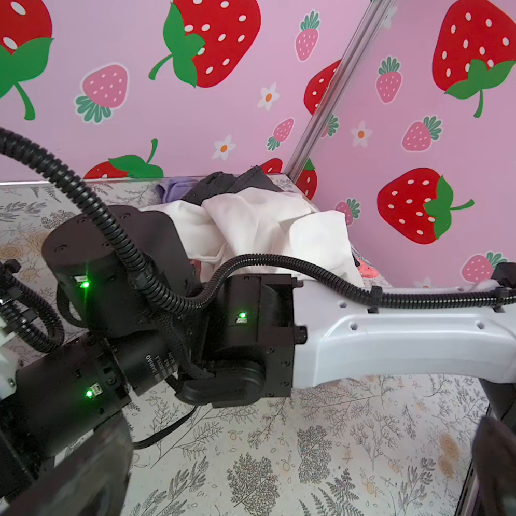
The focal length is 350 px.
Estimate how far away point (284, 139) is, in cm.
89.7
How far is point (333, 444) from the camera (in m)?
0.46
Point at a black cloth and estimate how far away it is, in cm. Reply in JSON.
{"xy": [217, 184], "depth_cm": 63.8}
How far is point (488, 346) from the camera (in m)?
0.23
